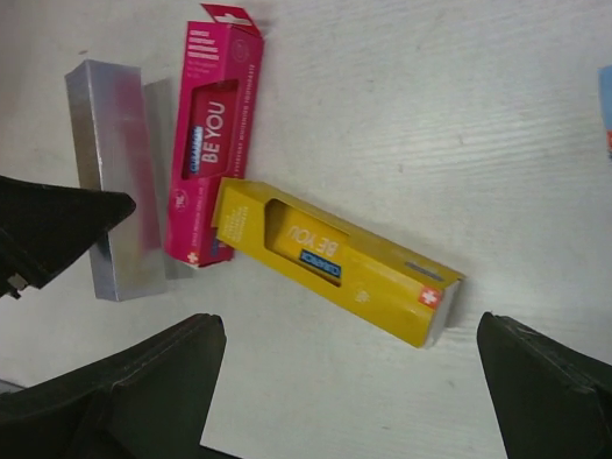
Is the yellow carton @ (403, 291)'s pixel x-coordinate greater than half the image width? Yes
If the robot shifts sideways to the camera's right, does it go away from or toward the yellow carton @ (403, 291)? Toward
